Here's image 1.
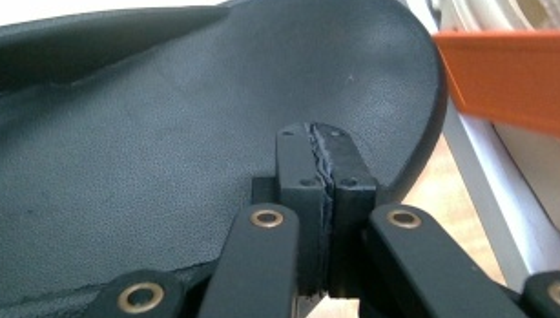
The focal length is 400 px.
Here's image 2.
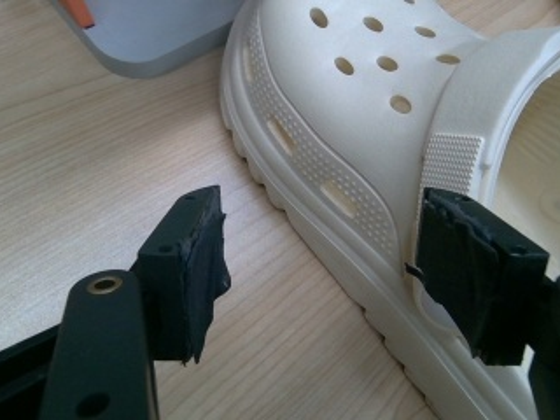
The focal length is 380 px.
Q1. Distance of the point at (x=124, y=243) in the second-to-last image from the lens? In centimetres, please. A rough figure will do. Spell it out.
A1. Ten centimetres

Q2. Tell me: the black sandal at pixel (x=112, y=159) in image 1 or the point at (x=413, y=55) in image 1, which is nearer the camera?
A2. The black sandal at pixel (x=112, y=159) in image 1

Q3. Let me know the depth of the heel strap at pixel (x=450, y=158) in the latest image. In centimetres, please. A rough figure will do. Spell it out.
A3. Ten centimetres

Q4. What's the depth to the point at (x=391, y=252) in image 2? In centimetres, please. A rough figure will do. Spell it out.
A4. Fourteen centimetres

